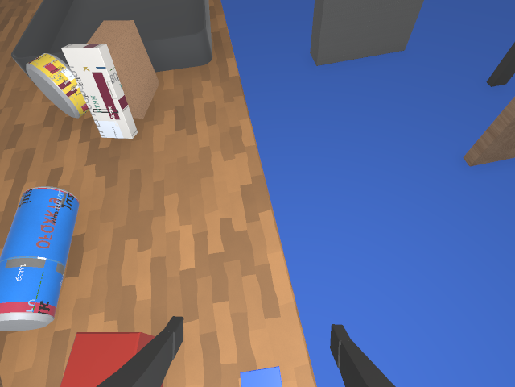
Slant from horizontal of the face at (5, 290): 8°
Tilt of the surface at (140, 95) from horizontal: 90°
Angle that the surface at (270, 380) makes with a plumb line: 90°
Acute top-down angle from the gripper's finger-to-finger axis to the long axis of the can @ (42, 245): 79°
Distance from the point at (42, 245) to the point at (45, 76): 9 in
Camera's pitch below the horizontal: 57°
